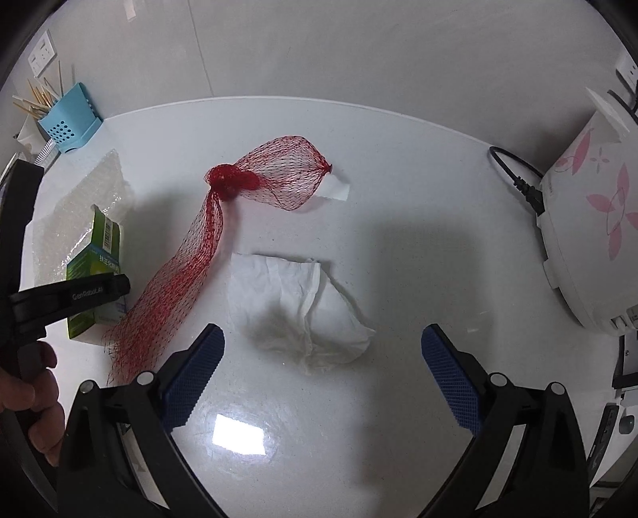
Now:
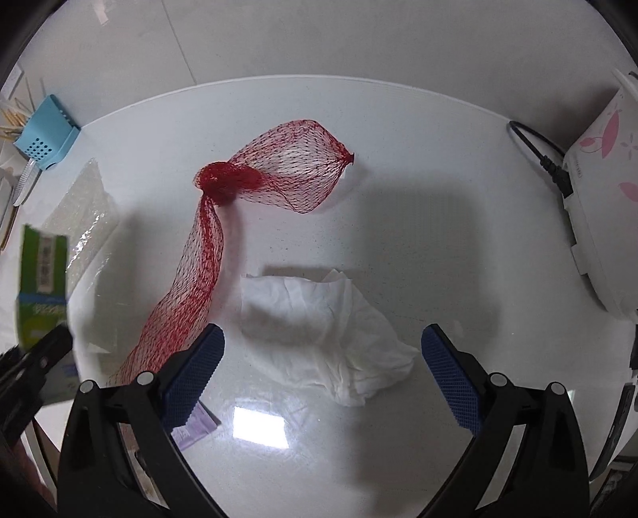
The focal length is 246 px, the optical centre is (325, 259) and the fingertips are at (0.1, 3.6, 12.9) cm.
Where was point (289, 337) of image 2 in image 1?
[265, 306]
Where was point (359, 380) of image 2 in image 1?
[321, 353]
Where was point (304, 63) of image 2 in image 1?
[306, 87]
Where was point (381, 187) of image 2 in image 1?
[358, 196]
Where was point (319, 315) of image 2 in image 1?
[290, 289]
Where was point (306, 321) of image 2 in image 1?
[280, 293]
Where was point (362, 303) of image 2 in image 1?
[329, 284]
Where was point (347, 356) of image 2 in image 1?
[312, 330]
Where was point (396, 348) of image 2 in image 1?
[354, 327]
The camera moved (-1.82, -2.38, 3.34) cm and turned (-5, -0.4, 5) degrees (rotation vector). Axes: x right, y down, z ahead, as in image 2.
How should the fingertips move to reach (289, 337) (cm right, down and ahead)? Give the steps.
Match in image 1: (265, 306)
Lens distortion: small
Corrected for the turn = (265, 306) rotated by (5, 0.4, -5) degrees = (271, 289)
Shift in y = 289 − 337 = -48 px
Pixels from centre = 289 − 259 = 30 px
Depth = (focal length × move down − pixels from centre × move ahead) / shift = (246 × (-2.38) − 30 × 3.34) / (-48) = (-585.48 − 100.2) / (-48) = -685.68 / (-48) = 14.3 cm
Right of the camera ≈ -2.1 cm
Down from the camera ≈ 4.7 cm
Offset = (right, down, depth) − fingertips = (-2.1, 4.7, 14.3) − (0.1, 3.6, 12.9) = (-2.2, 1.1, 1.4) cm
If I closed now, would that point be between the fingertips? maybe
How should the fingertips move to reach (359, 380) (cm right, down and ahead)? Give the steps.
Match in image 1: (321, 353)
Lens distortion: too large to triangulate
Estimated depth ≈ 14.1 cm
Right of the camera ≈ 2.2 cm
Down from the camera ≈ 7.6 cm
Offset = (right, down, depth) − fingertips = (2.2, 7.6, 14.1) − (0.1, 3.6, 12.9) = (2.1, 4.0, 1.2) cm
If I closed now, would that point be between the fingertips? no
